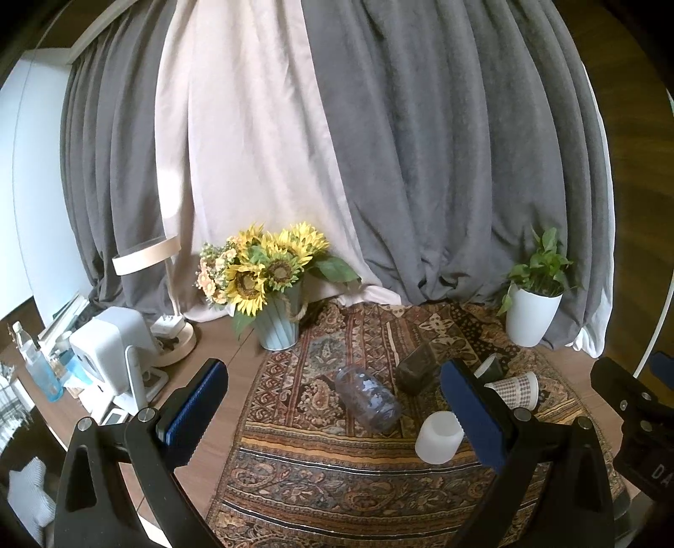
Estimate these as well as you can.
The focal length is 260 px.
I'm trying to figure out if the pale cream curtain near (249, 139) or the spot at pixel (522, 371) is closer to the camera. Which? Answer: the spot at pixel (522, 371)
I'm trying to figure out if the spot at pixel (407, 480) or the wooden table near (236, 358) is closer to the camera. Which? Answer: the spot at pixel (407, 480)
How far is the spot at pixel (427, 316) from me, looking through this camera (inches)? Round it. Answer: 26 in
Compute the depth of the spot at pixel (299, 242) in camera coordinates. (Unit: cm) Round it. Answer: 51 cm
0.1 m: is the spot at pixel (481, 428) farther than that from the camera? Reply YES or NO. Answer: NO
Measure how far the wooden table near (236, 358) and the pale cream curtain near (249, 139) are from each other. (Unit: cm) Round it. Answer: 51 cm
